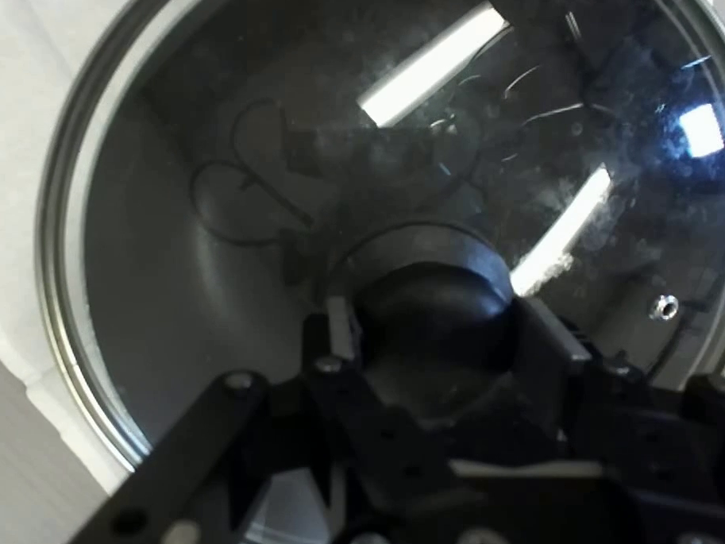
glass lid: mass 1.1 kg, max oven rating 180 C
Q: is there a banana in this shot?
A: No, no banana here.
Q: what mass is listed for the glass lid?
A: The glass lid's listed mass is 1.1 kg.
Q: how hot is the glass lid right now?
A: I can't tell the lid's temperature from a photo.
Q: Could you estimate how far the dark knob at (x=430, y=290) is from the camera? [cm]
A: The dark knob at (x=430, y=290) appears at a camera distance of 15.7 centimeters.
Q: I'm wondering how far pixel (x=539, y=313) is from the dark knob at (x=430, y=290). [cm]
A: The direct distance between the dark knob at (x=430, y=290) and pixel (x=539, y=313) works out to 3.0 centimeters.
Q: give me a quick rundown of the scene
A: A black gripper is closed around or right over the dark knob of a round glass lid with a metal rim. The inside below the glass looks dark, and there are bright light reflections on the surface. A pale surface shows at the left edge.
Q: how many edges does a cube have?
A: 12 edges.
